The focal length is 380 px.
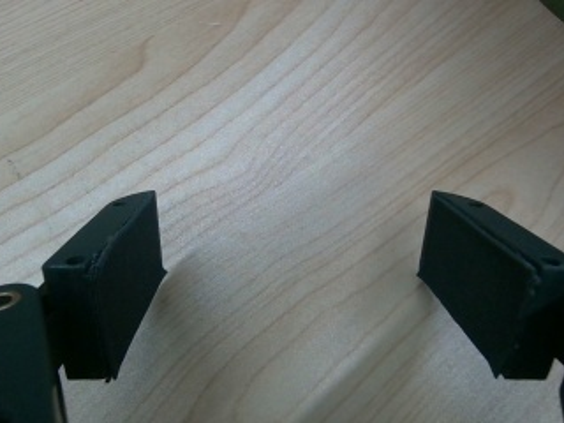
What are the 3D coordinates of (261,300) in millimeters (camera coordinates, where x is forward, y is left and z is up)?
(104, 6, -24)

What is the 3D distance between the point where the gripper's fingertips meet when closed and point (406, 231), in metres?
0.033

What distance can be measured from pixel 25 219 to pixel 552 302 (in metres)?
0.133

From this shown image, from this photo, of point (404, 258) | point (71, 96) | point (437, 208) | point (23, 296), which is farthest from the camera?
point (71, 96)

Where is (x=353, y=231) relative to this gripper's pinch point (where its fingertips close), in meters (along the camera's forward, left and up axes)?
(0.000, -0.017, 0.002)

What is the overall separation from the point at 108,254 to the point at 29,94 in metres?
0.105

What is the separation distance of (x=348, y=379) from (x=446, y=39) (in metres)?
0.131

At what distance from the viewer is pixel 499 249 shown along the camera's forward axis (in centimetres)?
7.1

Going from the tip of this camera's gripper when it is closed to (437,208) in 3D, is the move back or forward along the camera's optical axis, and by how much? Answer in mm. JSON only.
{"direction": "back", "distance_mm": 26}

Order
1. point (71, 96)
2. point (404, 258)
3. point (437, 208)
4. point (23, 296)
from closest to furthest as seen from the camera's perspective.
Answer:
point (23, 296) < point (437, 208) < point (404, 258) < point (71, 96)

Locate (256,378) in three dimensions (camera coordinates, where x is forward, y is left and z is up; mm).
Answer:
(95, 6, -42)

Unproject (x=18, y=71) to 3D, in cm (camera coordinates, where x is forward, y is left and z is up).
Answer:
(14.0, 10.1, 5.4)

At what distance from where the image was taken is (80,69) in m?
0.141

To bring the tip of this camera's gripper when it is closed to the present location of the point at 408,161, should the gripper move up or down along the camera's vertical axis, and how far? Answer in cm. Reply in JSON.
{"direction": "up", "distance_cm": 2.4}

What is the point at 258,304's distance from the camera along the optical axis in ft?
0.339

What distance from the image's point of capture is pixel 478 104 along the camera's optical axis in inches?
5.38

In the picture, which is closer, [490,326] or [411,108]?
[490,326]

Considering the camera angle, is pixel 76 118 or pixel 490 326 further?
pixel 76 118

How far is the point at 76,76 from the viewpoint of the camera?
13.9cm

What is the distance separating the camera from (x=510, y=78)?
143 millimetres

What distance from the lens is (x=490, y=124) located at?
0.133 meters

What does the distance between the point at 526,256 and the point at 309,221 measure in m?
0.058

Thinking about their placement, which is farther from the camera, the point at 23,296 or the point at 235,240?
the point at 235,240

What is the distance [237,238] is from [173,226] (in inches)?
0.77

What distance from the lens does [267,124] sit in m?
0.131

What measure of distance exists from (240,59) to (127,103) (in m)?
0.045

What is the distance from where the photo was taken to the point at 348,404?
0.093 m
